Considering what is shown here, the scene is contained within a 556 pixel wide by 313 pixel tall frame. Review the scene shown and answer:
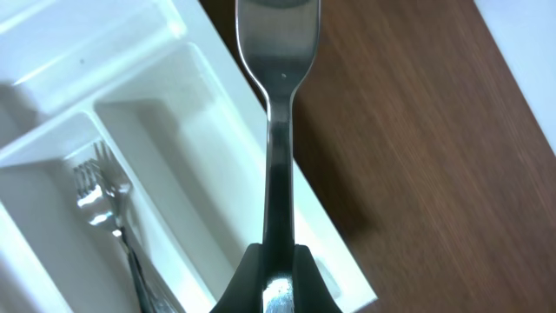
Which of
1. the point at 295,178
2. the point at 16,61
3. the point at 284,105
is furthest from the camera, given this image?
the point at 16,61

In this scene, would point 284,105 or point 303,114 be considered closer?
point 284,105

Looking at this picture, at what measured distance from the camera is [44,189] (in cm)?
25.6

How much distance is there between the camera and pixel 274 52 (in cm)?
9.2

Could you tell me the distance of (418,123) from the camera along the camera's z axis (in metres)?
0.283

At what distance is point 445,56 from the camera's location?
0.283 metres

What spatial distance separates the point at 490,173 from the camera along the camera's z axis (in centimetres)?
28.7

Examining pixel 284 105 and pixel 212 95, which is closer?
pixel 284 105

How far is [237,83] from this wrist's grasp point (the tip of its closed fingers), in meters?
0.160

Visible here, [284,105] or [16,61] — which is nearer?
[284,105]

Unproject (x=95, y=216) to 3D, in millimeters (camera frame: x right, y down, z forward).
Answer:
(-173, 59, 269)

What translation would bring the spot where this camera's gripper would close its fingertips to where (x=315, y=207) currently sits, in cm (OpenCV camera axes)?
(3.3, 0.7, 13.2)

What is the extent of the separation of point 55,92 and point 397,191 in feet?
1.143

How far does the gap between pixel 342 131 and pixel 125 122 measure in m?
0.203

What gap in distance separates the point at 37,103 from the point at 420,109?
375mm

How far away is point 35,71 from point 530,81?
483 millimetres

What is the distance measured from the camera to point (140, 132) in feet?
0.869

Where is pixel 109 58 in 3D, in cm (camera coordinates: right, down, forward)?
(-16.1, -9.4, 27.0)

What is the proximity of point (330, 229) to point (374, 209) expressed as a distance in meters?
0.078

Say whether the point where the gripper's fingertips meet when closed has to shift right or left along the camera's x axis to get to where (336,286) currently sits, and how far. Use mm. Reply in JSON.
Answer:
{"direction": "right", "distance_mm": 53}

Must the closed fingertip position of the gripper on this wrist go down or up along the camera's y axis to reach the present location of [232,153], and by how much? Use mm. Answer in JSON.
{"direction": "up", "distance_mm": 37}

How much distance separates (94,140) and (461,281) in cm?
39.0

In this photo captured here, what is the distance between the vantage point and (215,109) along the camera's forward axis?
0.273 m

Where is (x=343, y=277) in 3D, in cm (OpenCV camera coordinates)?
(5.6, 10.0, 23.0)

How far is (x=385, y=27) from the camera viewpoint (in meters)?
0.280

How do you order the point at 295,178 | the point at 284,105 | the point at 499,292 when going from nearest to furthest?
the point at 284,105
the point at 295,178
the point at 499,292

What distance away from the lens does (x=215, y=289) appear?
0.241 metres
